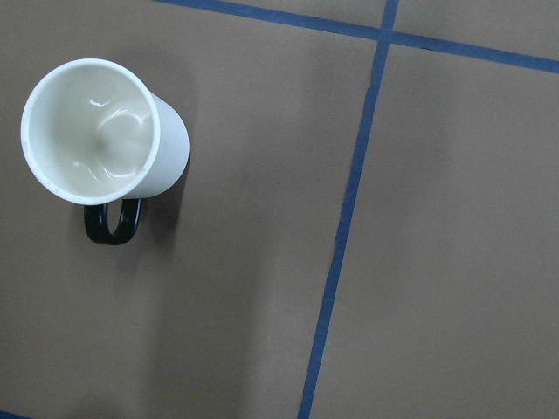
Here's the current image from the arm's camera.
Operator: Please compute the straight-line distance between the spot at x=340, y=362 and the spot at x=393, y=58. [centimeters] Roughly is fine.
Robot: Estimated: 26 cm.
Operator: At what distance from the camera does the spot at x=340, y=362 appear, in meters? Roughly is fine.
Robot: Its depth is about 0.35 m.
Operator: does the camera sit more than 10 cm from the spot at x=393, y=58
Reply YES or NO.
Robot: YES
